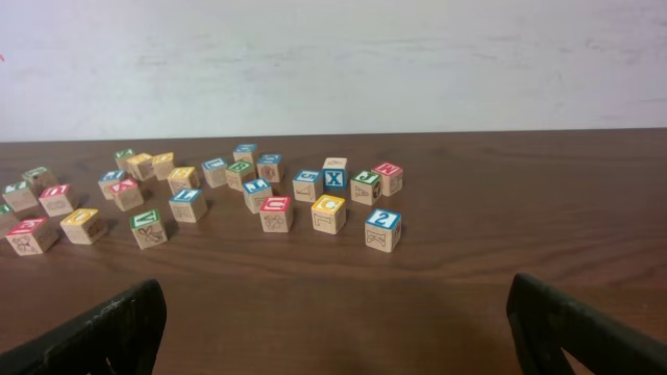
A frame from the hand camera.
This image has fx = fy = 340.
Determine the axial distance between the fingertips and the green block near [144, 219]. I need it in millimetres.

~255 millimetres

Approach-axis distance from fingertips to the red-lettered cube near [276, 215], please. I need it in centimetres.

~25.6 centimetres

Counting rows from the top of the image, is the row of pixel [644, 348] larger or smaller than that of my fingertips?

larger

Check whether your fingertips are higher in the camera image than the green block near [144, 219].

no

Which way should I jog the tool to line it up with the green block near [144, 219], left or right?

left

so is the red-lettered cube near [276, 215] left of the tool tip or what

yes

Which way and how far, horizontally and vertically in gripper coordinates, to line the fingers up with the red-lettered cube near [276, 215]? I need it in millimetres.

left by 61 millimetres, down by 114 millimetres

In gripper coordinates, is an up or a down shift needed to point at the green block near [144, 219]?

down

